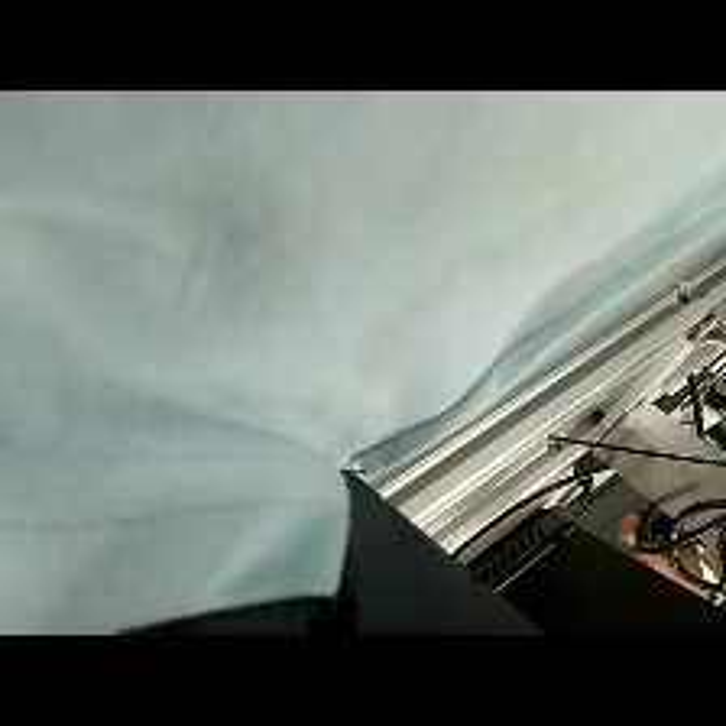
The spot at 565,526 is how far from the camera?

0.48 m.

